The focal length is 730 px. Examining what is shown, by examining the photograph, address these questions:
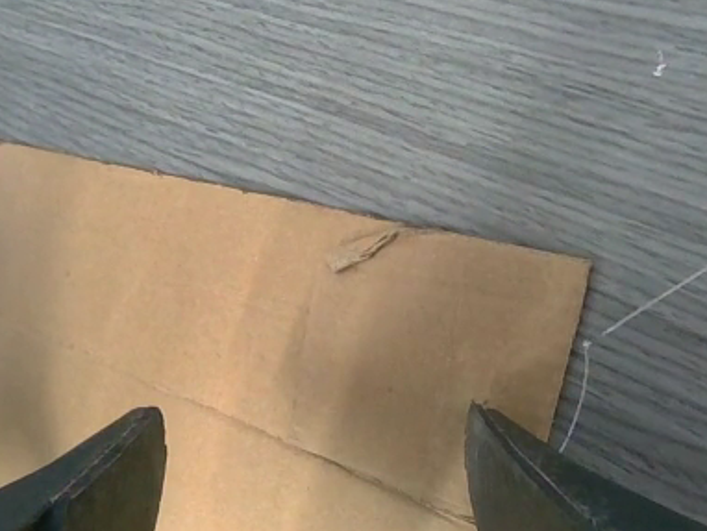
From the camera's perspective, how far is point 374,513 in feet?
0.538

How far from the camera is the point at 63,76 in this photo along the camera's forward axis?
23.4 centimetres

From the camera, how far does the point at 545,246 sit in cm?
15.0

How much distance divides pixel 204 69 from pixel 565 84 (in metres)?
0.099

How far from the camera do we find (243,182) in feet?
0.631

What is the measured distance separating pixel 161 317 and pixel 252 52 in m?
0.076

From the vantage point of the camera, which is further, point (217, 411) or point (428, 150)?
point (217, 411)

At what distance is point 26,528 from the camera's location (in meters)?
0.081

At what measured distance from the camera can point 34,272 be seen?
9.28 inches

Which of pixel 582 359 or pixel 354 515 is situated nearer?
pixel 582 359

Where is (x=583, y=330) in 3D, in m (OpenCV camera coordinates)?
(0.045, 0.013, 0.145)

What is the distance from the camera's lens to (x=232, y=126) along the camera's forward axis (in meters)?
0.195

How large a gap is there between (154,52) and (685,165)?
0.147m

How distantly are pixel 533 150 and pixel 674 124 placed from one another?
0.086 feet

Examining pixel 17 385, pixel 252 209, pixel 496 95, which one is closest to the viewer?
pixel 496 95

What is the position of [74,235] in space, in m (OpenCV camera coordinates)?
(-0.087, -0.009, 0.226)

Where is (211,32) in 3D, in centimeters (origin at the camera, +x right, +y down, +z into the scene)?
(-3.9, -6.3, 20.1)

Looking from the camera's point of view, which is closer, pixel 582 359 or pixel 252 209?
pixel 582 359

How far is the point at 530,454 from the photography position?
0.112 meters

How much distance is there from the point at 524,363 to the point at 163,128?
0.122m

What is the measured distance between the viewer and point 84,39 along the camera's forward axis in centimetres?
23.0

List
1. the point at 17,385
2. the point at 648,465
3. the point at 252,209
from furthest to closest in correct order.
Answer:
the point at 17,385, the point at 252,209, the point at 648,465

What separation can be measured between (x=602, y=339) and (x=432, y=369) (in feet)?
0.119
